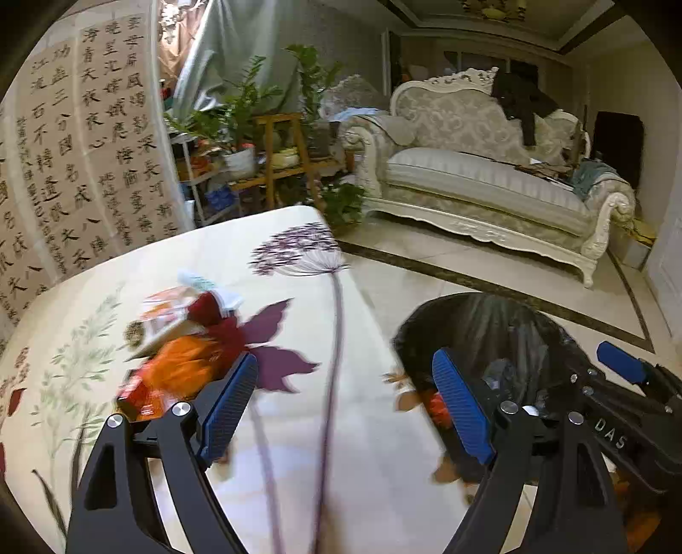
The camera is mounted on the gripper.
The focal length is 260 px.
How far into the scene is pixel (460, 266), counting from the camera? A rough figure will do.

About 51 inches.

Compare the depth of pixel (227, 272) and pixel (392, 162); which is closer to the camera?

I'd say pixel (227, 272).

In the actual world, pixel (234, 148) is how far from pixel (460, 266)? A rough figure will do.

About 51 inches apart.

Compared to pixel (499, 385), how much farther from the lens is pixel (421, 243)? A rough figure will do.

About 47 inches.

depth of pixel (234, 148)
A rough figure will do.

It's about 41 inches away.

